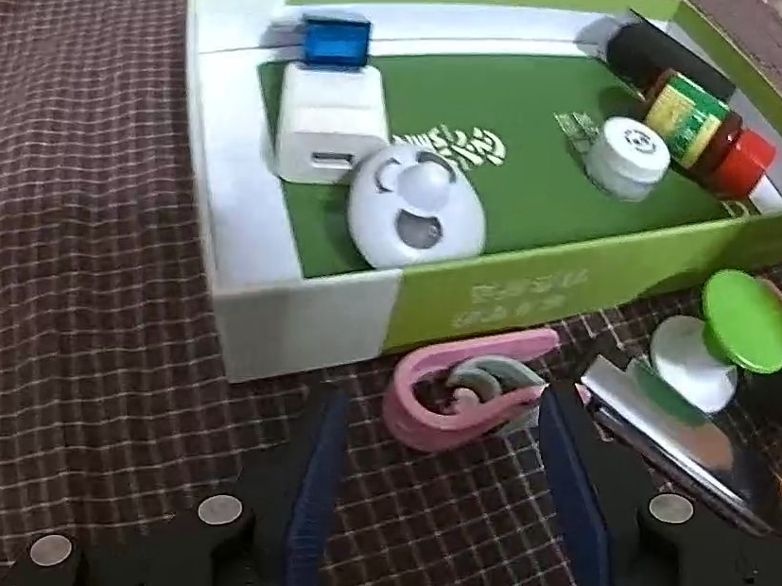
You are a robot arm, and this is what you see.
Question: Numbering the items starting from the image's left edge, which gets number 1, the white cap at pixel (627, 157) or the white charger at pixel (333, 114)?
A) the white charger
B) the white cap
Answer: A

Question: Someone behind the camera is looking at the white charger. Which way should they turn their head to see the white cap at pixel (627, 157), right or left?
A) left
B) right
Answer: B

